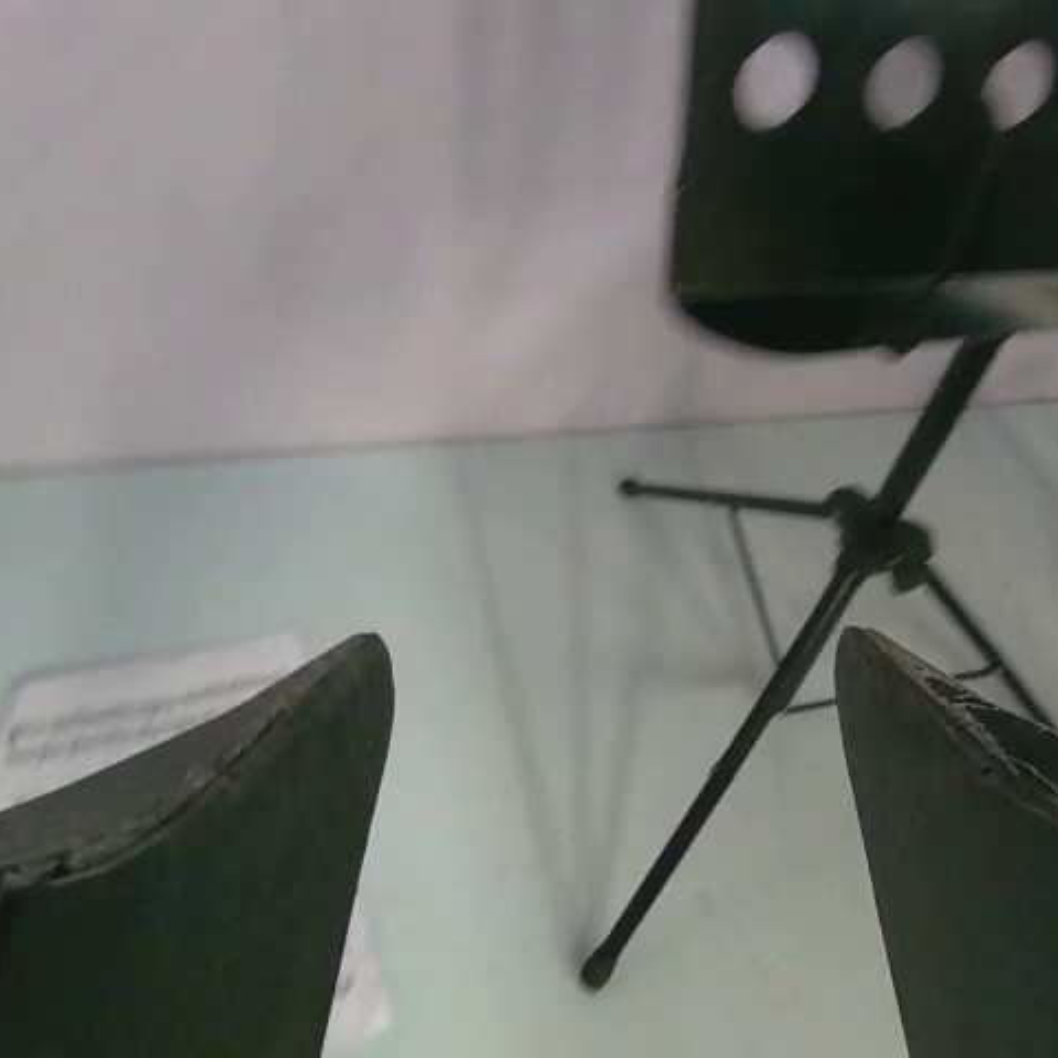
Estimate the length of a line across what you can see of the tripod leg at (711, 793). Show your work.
Actual size ≈ 30.9 cm
Endpoints: (589, 985), (857, 565)
Apparent size = √((857 - 589)² + (985 - 565)²) = 498 px
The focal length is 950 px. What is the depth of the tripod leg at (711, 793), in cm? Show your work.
Distance from the camera = focal length · actual size / apparent size = 950 · 30.9 / 498 = 58.9 cm
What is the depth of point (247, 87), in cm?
58.1
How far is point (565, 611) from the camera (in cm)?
76.7
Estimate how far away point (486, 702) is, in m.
0.706
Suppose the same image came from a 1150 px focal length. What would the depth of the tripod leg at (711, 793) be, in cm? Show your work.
Distance from the camera = focal length · actual size / apparent size = 1150 · 30.9 / 498 = 71.4 cm
